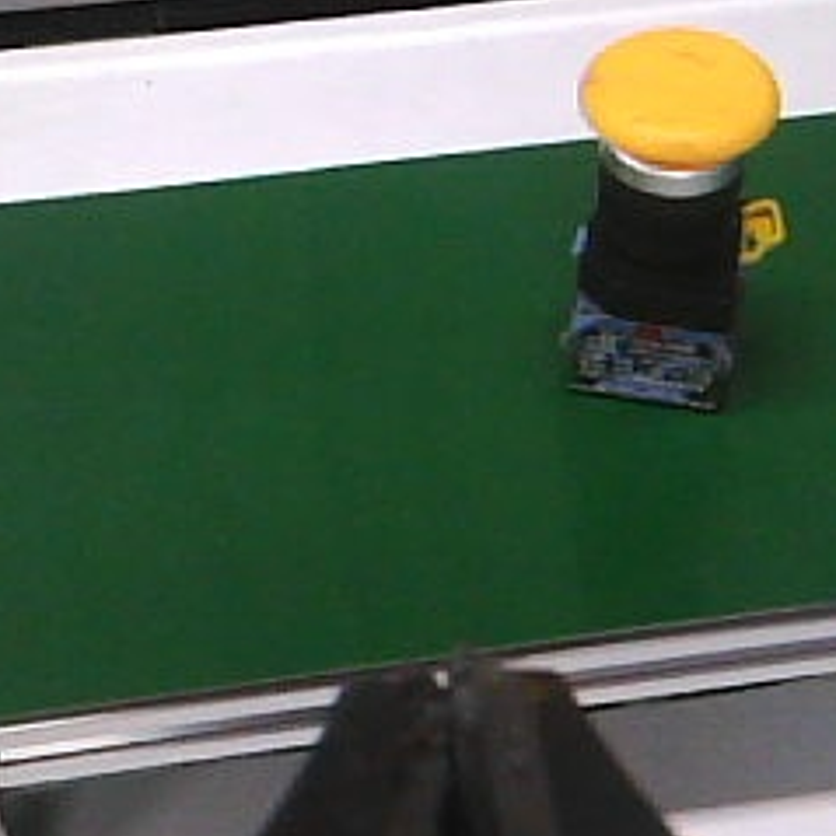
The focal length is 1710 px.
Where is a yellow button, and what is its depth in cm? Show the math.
Location: (673, 96)
Edges: (582, 97), (778, 97)
Size in the image = 778 - 582 = 196 px
Actual size ≈ 3.7 cm
Depth = focal length * actual size / size in the image = 1710 * 3.7 / 196 = 32.3 cm
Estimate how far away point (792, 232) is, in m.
0.402
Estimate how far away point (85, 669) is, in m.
0.321
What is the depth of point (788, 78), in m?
0.563
